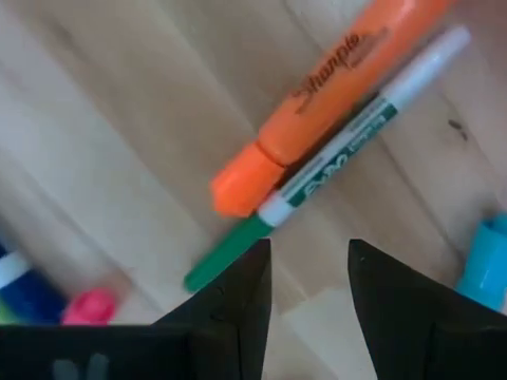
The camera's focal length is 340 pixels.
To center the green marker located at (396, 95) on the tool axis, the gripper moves 28 mm right and 46 mm up.
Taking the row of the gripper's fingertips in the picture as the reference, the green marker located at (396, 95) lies above it.
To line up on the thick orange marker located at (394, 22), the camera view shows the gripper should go up.
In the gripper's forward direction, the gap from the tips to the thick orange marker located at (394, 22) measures 12 mm.
